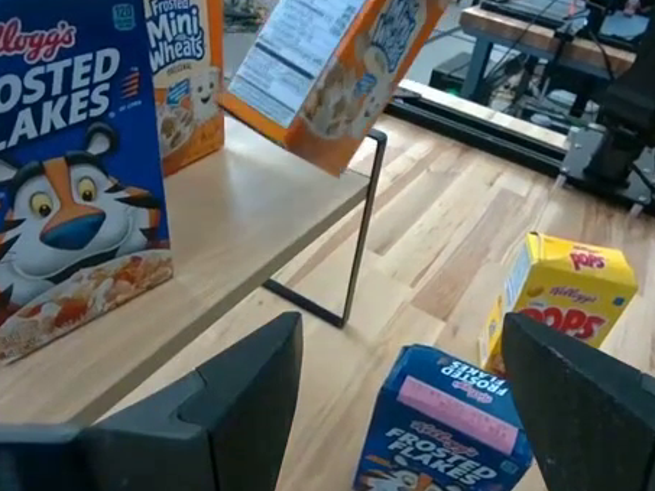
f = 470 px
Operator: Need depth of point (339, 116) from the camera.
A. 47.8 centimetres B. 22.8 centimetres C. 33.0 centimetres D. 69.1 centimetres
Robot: B. 22.8 centimetres
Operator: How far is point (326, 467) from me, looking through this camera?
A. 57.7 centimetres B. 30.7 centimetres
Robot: B. 30.7 centimetres
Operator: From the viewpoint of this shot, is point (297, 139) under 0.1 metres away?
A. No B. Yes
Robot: A. No
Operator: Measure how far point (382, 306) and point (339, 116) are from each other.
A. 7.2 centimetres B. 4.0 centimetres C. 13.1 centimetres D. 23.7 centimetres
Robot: D. 23.7 centimetres
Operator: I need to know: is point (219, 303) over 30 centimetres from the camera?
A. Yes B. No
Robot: B. No
